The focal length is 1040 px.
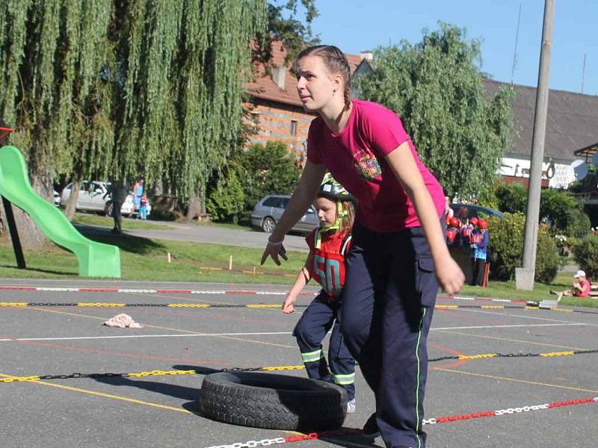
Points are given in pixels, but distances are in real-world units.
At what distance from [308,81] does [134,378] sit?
10.1ft

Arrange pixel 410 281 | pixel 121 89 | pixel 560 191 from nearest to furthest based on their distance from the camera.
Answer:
pixel 410 281 < pixel 121 89 < pixel 560 191

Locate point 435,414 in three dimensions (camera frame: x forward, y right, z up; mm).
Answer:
(6711, 884, -1237)

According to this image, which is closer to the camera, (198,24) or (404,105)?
(198,24)

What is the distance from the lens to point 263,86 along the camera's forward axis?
64.7 metres

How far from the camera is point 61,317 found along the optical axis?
11195 millimetres

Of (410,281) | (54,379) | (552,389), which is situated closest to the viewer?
(410,281)

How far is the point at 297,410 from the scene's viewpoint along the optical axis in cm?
580

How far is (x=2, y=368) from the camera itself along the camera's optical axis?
739 cm

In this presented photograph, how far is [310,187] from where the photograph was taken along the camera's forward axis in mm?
5840

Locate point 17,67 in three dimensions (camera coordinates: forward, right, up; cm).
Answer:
(2145, -583, 324)

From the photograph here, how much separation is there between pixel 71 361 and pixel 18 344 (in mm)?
913

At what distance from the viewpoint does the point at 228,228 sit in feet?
148

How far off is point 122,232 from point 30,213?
13.6 m

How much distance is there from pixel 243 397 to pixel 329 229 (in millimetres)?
1358

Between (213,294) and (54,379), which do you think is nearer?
(54,379)

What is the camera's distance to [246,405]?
5.82 m

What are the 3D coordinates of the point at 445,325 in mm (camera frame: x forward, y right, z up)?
(13836, 1952, -1363)

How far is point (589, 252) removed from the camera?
2875cm

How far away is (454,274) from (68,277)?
14531 millimetres

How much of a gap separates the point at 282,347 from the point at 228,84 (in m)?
15.3

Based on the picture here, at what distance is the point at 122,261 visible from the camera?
24.9 m

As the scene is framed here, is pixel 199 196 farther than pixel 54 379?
Yes
